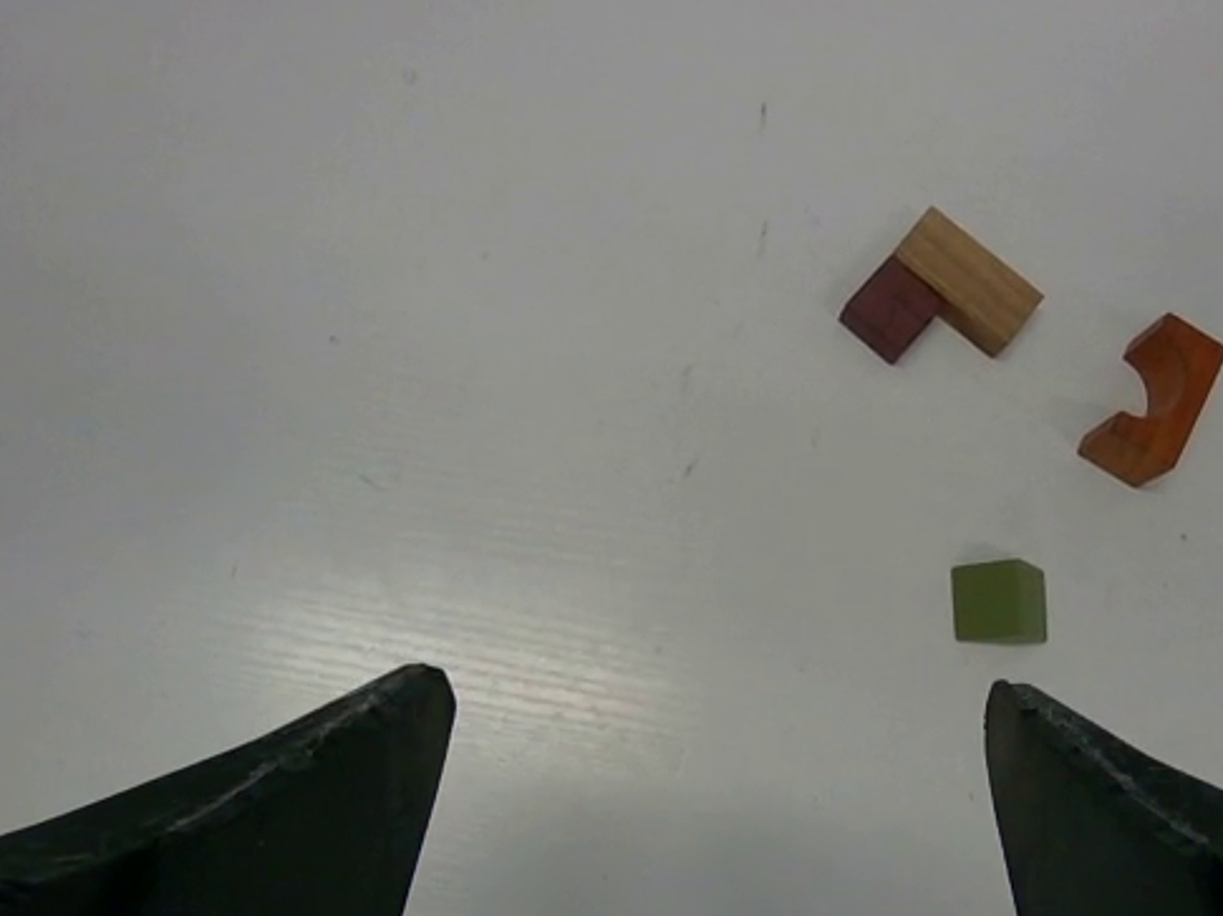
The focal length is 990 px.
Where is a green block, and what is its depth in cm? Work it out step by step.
Location: (999, 604)
Endpoints: (954, 601), (1045, 601)
Span in the image = 1045 - 954 = 91 px
True span ≈ 3.5 cm
Distance = focal length · true span / span in the image = 990 · 3.5 / 91 = 38.1 cm
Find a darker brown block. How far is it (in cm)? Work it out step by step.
Location: (893, 306)
Endpoints: (862, 342), (920, 278)
Span in the image = √((920 - 862)² + (342 - 278)²) = 86 px
True span ≈ 3.4 cm
Distance = focal length · true span / span in the image = 990 · 3.4 / 86 = 39.1 cm
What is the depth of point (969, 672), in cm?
38.1
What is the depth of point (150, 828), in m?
0.085
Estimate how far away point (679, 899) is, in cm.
34.9
